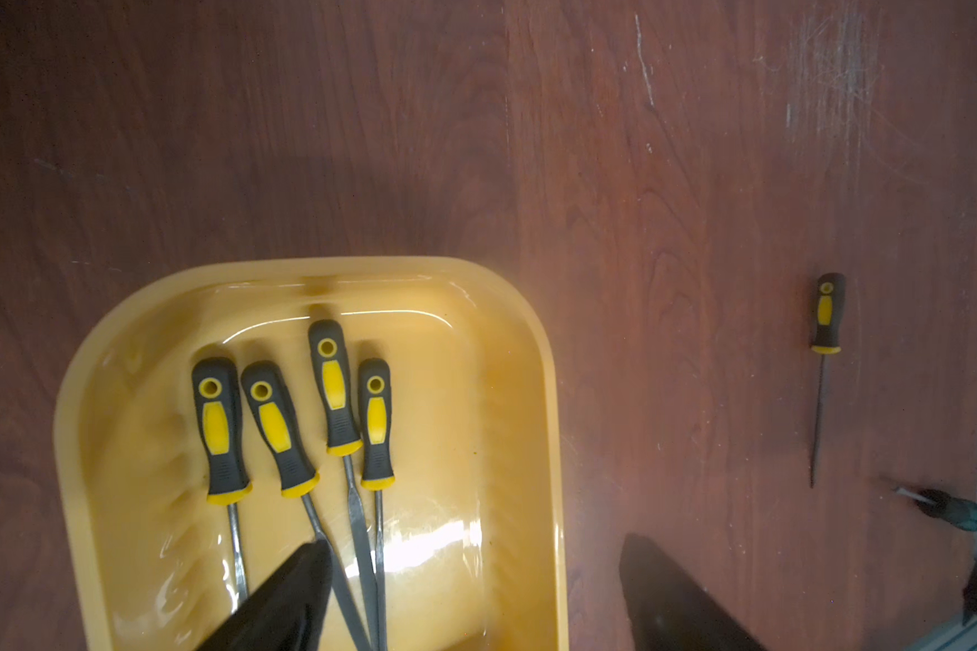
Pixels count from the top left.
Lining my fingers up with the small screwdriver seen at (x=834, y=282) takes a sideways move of 11 inches to the right.
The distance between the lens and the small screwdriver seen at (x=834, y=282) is 12 inches.
